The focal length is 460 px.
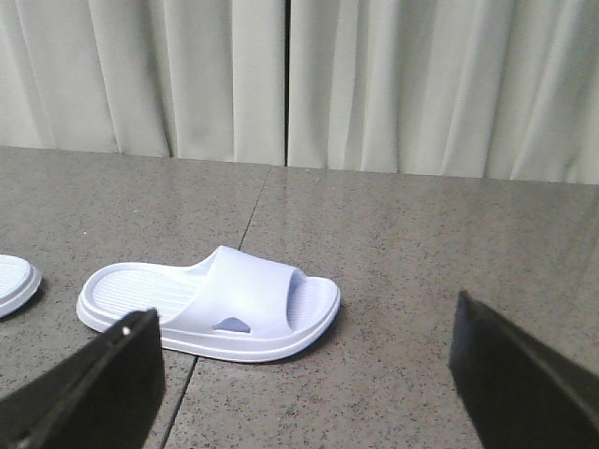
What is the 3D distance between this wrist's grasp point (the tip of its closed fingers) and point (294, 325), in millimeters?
288

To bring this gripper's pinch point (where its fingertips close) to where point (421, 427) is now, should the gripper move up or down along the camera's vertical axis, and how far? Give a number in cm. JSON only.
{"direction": "down", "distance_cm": 12.5}

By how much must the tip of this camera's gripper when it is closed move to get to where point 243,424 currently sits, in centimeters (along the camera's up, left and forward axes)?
(-12.2, 4.2, 22.3)

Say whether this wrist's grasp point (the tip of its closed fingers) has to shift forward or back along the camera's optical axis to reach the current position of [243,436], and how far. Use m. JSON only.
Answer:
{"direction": "forward", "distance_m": 0.214}

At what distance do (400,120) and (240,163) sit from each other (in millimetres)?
273

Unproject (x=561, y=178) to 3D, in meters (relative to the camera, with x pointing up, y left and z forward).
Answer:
(0.058, -0.430, 0.757)

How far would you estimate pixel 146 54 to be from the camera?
0.72m

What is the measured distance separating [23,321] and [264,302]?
227 mm

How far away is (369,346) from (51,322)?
292mm

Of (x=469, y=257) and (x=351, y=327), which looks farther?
(x=469, y=257)

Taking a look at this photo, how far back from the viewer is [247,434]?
33.2cm

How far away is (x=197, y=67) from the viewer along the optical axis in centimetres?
71.7

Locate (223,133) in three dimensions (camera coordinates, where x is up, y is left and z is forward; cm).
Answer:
(13.4, 12.3, 77.0)

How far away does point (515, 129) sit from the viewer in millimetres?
728

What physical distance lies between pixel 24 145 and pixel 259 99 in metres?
0.43

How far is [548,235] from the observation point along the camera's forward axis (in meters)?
0.60

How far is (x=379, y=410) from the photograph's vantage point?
0.35 meters

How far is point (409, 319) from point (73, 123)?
2.095 ft

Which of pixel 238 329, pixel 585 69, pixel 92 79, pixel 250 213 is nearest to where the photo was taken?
pixel 238 329

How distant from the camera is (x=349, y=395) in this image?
0.36m

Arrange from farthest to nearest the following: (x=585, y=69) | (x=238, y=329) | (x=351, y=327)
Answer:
(x=585, y=69), (x=351, y=327), (x=238, y=329)

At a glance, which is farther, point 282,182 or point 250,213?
point 282,182

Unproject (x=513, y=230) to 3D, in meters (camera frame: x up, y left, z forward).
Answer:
(-0.022, -0.284, 0.607)

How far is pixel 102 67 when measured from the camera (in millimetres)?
717

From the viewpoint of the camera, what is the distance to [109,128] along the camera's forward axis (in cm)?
77.6

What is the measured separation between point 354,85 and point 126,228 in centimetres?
39.3

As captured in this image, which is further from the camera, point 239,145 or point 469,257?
point 239,145
